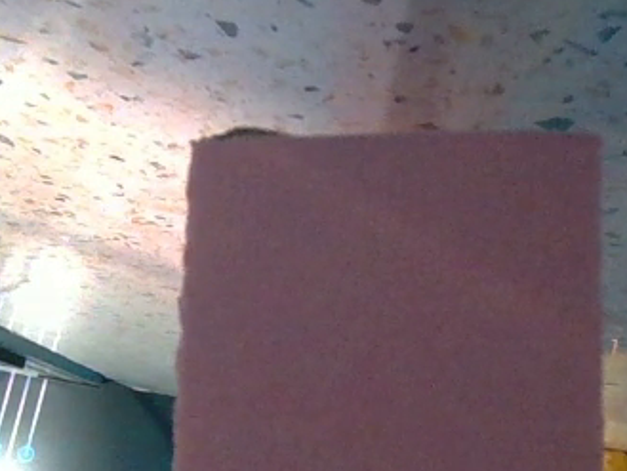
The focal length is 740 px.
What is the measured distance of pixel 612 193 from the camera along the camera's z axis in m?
0.104

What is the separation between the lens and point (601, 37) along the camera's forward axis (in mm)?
72

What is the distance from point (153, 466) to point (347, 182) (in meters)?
0.830

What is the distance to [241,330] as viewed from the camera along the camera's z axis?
55 mm

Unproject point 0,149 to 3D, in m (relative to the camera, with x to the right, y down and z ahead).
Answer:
(-0.056, -0.015, 0.138)

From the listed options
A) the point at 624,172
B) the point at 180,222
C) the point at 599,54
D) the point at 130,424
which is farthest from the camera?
the point at 130,424

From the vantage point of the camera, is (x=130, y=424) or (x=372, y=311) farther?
(x=130, y=424)

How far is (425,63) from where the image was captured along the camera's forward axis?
8.3 centimetres

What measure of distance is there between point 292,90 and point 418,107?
16 millimetres

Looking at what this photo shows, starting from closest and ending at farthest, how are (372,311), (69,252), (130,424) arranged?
(372,311), (69,252), (130,424)

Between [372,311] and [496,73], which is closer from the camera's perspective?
[372,311]

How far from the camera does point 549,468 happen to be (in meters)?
0.050

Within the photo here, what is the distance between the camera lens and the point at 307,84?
0.093 meters

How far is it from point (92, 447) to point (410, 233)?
84.4 centimetres

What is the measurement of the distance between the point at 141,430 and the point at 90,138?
0.762 m

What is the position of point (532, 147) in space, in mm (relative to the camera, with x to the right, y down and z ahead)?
(16, -6, 54)

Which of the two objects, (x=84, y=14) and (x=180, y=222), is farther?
(x=180, y=222)

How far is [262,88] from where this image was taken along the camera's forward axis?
96 mm

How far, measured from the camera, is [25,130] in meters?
0.126

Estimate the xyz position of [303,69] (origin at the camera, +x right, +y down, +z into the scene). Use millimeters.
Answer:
(-1, -19, 89)

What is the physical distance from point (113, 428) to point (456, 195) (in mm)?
841

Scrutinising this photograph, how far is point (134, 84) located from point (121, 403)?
79.2cm

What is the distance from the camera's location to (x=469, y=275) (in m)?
0.053
